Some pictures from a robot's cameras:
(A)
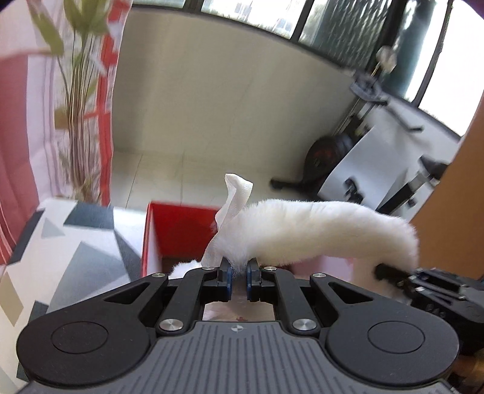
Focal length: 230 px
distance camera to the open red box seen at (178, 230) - 0.325 m
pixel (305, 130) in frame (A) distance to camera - 1.630 m
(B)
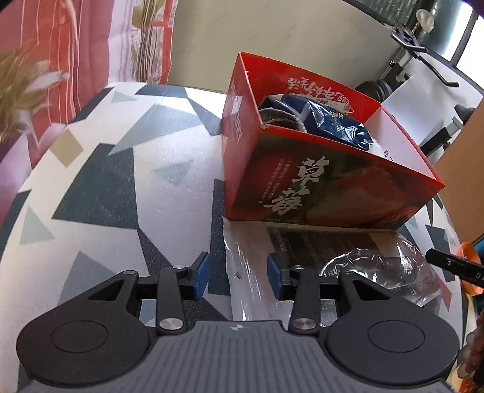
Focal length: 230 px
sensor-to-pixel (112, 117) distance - 0.325 m
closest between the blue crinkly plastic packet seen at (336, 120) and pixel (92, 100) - the blue crinkly plastic packet seen at (336, 120)
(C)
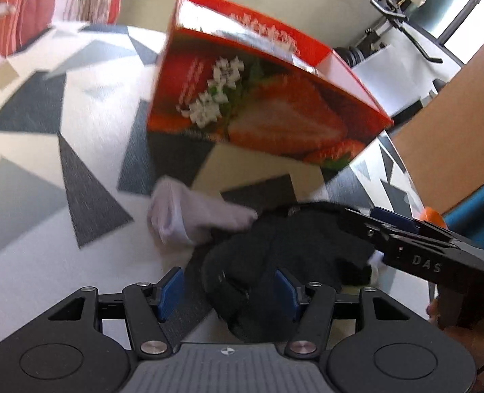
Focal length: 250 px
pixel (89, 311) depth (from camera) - 0.068 m
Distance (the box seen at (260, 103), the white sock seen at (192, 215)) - 0.140 m
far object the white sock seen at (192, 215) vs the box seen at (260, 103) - the box
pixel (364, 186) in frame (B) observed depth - 0.222 m
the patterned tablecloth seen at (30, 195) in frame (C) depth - 0.166 m
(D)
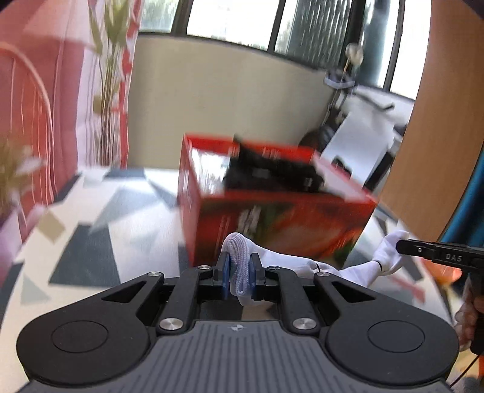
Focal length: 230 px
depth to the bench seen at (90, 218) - 0.340 m
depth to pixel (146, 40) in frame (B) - 0.459 m
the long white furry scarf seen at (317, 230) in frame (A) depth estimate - 0.155 m
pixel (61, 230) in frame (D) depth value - 0.294 m
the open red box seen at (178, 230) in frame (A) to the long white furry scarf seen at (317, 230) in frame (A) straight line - 0.224 m
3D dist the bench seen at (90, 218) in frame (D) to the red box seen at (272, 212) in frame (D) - 0.311 m
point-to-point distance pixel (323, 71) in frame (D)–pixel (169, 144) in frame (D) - 1.433 m
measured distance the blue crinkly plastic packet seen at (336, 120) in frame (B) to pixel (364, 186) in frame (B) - 0.116 m
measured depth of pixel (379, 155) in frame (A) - 1.110 m
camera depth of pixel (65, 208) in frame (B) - 0.208 m
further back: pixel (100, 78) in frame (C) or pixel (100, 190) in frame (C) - pixel (100, 78) in frame (C)
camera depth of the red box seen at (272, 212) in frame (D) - 0.276 m
